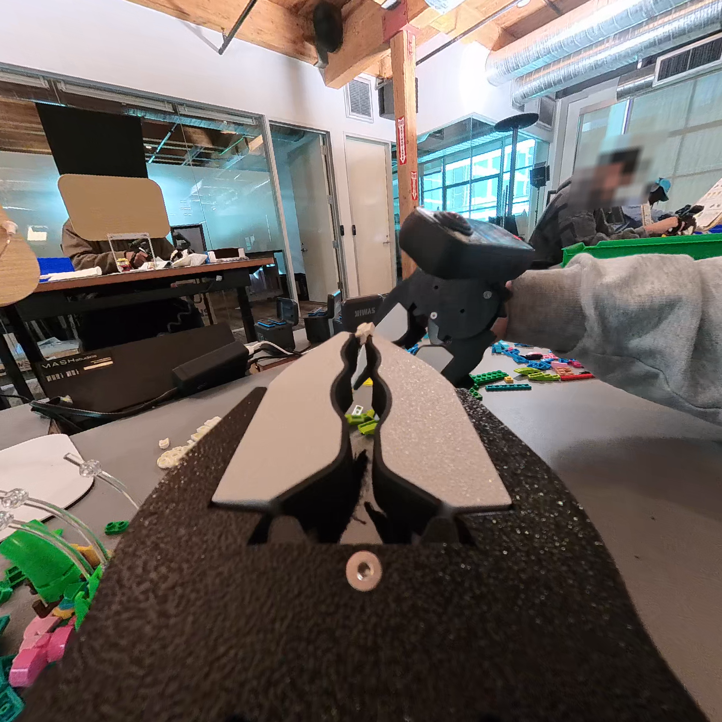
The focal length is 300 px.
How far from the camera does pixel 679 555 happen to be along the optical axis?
0.523 ft

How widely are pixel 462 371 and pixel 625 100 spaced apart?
717.8 centimetres

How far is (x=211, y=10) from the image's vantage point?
2.986 metres

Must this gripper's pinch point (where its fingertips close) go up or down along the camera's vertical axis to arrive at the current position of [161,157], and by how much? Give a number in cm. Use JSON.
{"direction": "up", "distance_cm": 211.1}

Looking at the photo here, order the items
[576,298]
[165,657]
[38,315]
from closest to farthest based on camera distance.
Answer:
[165,657] → [576,298] → [38,315]

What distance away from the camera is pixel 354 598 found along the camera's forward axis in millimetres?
46

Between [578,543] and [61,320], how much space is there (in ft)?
14.456

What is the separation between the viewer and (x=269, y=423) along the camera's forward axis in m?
0.082

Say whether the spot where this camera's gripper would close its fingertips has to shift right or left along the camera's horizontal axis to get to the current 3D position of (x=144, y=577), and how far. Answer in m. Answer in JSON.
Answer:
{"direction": "left", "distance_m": 0.037}

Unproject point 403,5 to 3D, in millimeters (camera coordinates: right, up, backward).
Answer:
(418, 3482, -2970)

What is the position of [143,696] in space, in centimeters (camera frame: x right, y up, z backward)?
(-2.7, -4.2, -3.8)

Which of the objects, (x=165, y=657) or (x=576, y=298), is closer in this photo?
(x=165, y=657)

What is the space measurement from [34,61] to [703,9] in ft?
20.395

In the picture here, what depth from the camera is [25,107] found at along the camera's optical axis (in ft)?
8.534

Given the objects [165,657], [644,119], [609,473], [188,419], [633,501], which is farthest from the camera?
[644,119]

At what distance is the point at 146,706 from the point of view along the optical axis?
1.45 inches

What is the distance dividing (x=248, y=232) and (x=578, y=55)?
4.726m

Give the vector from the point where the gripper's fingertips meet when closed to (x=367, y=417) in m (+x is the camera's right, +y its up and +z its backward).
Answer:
(0.006, -0.068, -0.164)

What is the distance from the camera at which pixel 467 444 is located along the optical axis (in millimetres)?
77

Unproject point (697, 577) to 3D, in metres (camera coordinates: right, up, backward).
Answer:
(0.166, -0.106, -0.149)

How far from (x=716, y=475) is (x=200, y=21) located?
4719mm

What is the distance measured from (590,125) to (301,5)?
4.700m

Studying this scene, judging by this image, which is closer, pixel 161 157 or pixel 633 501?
pixel 633 501

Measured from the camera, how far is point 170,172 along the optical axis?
3.156 meters

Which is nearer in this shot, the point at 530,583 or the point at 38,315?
the point at 530,583

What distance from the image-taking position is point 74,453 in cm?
29.6

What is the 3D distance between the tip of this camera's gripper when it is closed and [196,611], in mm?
112
